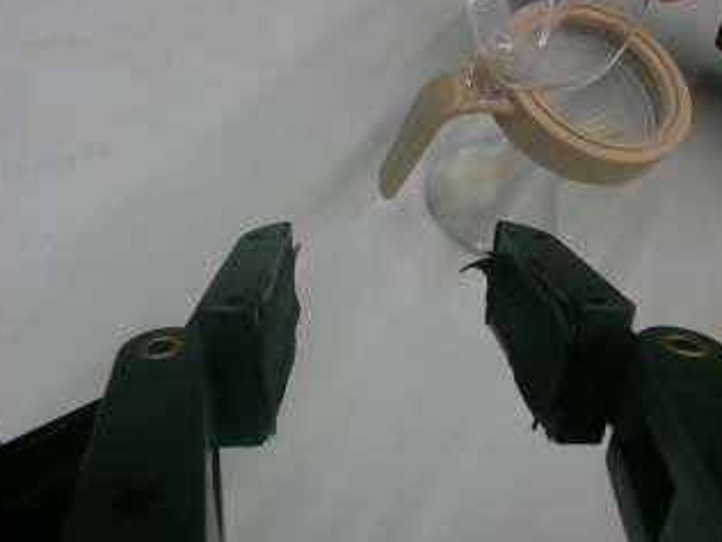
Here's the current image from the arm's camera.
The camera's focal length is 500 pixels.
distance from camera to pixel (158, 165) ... 9 in
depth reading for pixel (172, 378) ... 3 in
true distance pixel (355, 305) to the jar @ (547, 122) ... 4 in
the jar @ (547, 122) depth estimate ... 7 in
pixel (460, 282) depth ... 10 in
